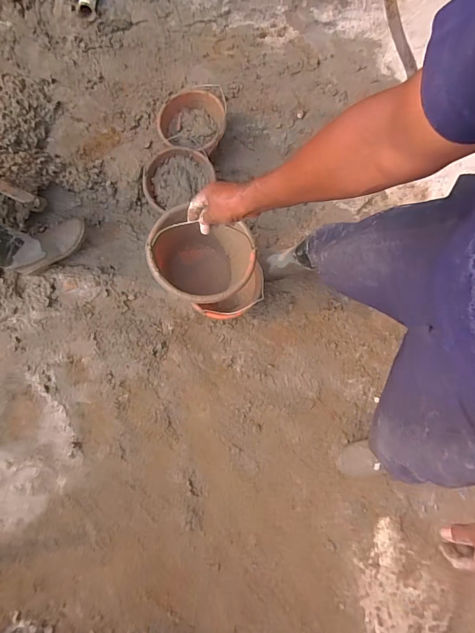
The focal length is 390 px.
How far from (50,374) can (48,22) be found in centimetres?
148.0

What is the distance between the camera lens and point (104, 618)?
1.286 metres

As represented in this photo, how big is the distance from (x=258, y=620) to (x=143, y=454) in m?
0.591

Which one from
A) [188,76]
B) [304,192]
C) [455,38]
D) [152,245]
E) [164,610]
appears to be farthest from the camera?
[188,76]

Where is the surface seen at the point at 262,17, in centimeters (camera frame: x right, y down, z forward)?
(10.6, -128.6, 151.0)

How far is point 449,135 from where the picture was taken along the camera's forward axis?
298 mm

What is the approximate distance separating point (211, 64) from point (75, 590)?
6.448 feet

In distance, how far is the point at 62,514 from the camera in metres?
1.315

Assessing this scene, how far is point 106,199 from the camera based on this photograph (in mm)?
1441

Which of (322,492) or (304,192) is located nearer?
(304,192)

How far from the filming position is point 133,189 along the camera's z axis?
1452mm

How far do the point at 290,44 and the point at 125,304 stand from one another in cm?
129.1

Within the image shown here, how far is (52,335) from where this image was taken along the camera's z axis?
4.472 ft

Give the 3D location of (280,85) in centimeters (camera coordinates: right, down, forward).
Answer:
(17.6, -97.7, 151.7)

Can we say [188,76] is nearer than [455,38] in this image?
No

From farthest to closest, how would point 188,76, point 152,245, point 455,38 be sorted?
point 188,76
point 152,245
point 455,38

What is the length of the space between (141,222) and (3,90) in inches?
31.59

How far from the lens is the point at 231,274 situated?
1.033 m

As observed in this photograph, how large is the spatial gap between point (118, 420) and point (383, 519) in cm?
89.9

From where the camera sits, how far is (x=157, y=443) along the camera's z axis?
1.320 metres

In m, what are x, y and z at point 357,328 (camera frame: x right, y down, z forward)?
(0.415, 0.025, 1.364)

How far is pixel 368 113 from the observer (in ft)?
1.253

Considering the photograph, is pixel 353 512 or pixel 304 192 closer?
pixel 304 192
